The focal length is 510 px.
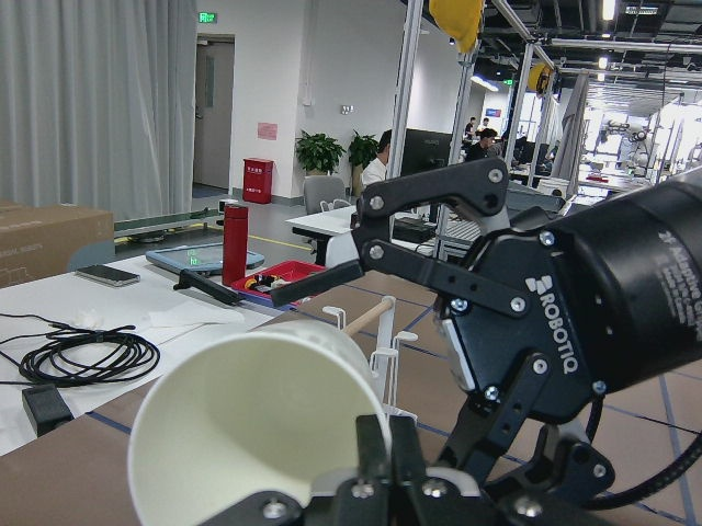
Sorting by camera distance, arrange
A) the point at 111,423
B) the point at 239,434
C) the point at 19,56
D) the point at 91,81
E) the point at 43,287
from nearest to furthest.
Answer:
the point at 239,434, the point at 111,423, the point at 43,287, the point at 19,56, the point at 91,81

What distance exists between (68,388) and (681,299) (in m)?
0.92

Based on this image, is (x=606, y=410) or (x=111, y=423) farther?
(x=606, y=410)

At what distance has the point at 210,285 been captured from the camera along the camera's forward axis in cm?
129.9

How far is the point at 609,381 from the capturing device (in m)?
0.20

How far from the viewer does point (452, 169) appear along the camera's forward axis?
202 mm

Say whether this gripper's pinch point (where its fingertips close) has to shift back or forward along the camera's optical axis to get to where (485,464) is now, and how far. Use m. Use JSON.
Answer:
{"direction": "forward", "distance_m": 0.039}

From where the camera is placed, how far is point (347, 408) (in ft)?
0.72

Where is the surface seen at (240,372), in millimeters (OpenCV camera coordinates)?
(-48, 45, 216)

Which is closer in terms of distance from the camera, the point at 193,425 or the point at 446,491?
the point at 446,491

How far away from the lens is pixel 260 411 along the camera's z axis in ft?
0.73

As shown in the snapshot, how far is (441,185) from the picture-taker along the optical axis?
0.20m

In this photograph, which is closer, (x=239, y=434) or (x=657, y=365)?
(x=657, y=365)

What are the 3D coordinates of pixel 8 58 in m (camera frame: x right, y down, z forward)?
(-2.170, -1.300, 3.175)

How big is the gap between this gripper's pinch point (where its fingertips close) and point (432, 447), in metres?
0.56

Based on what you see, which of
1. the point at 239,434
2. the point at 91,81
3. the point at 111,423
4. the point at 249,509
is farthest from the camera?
the point at 91,81

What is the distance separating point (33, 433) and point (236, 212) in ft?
2.40

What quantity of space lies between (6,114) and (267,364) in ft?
12.72

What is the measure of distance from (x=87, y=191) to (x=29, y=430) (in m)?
3.58

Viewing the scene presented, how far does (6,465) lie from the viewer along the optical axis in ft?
1.83

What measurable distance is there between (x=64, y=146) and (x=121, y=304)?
300.2 centimetres

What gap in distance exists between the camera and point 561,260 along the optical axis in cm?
20.0

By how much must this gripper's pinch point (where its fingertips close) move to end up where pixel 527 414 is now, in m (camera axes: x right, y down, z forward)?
(0.055, 0.001, 0.037)

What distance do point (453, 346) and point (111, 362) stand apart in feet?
2.95

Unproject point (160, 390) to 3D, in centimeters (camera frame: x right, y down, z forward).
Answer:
(-6.5, 4.2, 17.1)

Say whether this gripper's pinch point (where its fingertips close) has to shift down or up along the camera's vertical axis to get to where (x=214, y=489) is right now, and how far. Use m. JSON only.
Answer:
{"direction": "down", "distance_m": 0.028}

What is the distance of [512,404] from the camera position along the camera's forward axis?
0.20 metres
